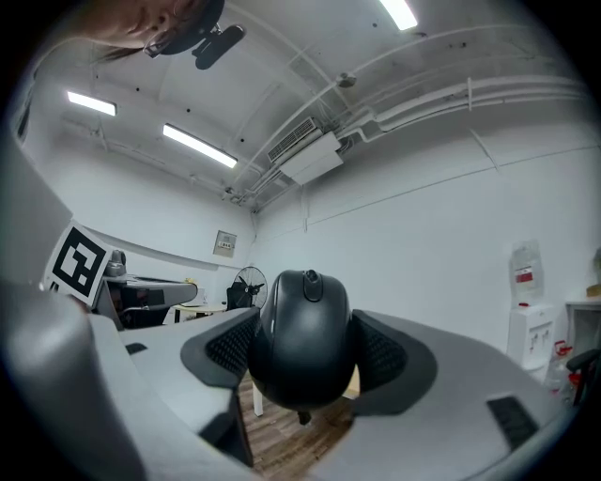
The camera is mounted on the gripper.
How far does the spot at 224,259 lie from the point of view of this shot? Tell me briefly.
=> About 2.80 m.
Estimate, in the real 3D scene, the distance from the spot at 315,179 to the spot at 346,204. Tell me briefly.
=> Looks like 0.91 m.
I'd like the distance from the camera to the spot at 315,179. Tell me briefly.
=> Roughly 2.43 m from the viewpoint.
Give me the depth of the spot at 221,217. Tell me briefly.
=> Depth: 2.88 m.
